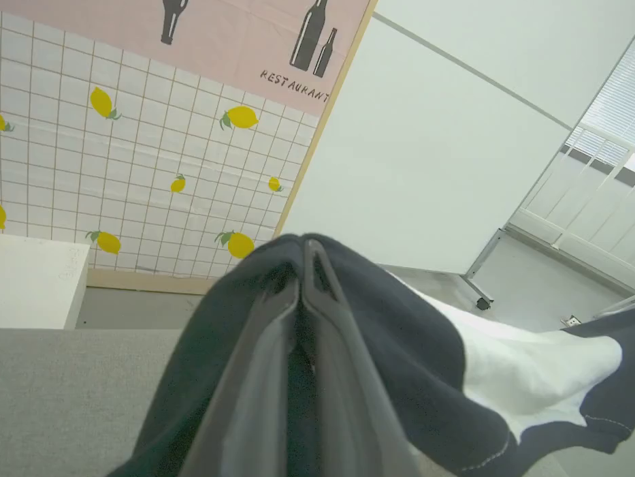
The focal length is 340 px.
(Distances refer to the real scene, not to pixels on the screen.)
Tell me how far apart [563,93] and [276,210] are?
115.5 centimetres

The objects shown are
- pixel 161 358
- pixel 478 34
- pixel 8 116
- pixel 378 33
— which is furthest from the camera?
pixel 478 34

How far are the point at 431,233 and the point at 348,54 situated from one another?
35.61 inches

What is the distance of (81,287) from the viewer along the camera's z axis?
717 millimetres

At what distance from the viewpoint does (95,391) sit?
0.316m

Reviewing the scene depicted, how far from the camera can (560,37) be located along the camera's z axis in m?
1.104

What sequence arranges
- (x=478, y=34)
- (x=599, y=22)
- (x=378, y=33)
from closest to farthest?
1. (x=378, y=33)
2. (x=478, y=34)
3. (x=599, y=22)

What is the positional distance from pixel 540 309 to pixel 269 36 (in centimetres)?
197.5

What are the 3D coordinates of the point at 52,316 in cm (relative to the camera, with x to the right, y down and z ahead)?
(-48.4, 14.4, 56.8)

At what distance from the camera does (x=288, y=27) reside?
2.116ft

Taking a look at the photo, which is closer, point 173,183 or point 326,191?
point 173,183

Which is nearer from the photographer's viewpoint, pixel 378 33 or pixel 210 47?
pixel 210 47

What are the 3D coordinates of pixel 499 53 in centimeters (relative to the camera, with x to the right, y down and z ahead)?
(55.8, -57.1, 105.6)

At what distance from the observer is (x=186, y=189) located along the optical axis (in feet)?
2.486

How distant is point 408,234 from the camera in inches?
54.81

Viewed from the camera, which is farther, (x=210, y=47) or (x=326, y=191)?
(x=326, y=191)

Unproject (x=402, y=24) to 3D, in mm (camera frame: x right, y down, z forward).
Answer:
(226, -572, 894)

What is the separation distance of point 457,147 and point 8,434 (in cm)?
130.9

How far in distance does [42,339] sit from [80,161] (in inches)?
17.51

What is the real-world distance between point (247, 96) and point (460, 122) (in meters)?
0.783

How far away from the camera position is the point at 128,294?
0.850 metres

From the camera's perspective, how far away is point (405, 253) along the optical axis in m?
1.448

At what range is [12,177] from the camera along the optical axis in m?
0.608
